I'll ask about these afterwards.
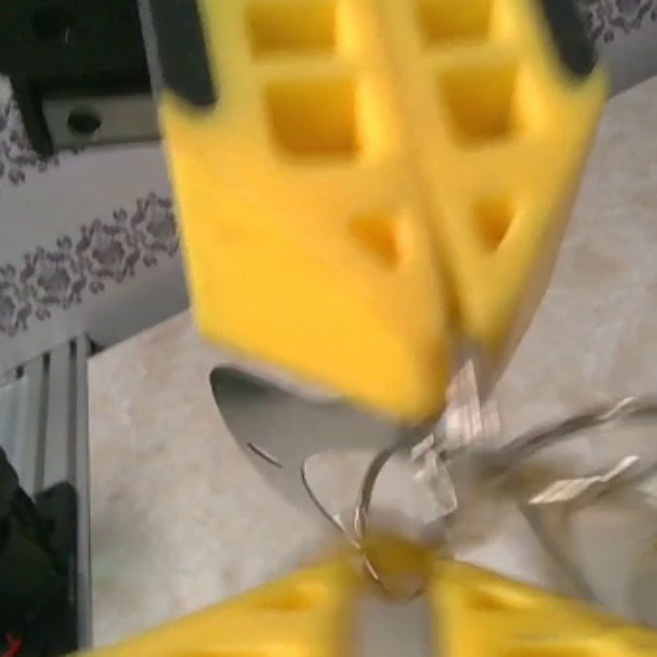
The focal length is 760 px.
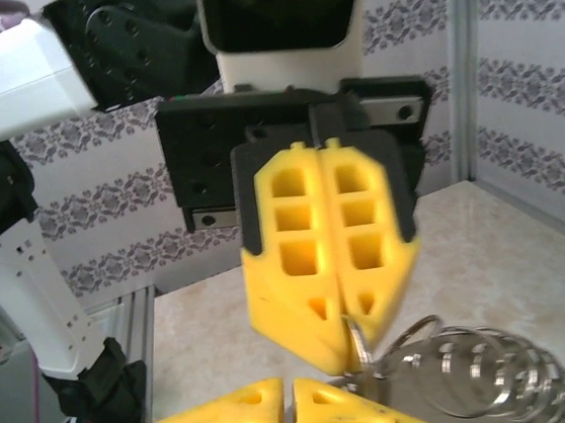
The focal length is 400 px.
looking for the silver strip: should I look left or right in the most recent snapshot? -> right
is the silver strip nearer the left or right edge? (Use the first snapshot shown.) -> left
